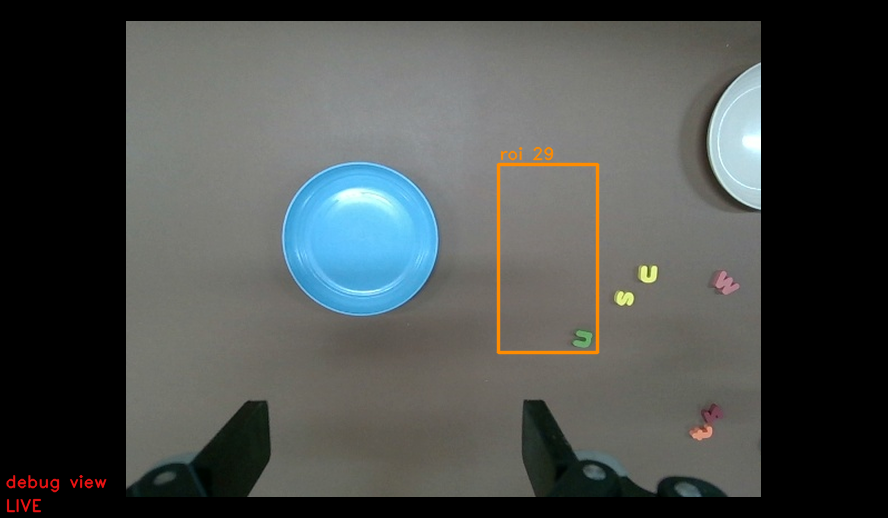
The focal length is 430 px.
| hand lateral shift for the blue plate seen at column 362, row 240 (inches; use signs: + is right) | -2.8 |
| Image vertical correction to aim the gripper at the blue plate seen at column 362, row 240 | up |
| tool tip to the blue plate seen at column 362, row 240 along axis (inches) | 16.1 |
